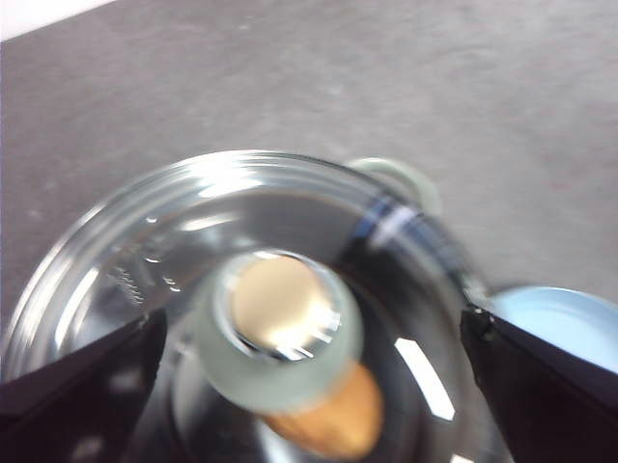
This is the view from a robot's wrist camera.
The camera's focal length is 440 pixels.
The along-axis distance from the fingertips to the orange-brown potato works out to 7.2 cm.
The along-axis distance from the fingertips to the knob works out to 3.4 cm.
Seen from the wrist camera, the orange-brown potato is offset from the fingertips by 0.9 cm to the right.
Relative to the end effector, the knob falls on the left.
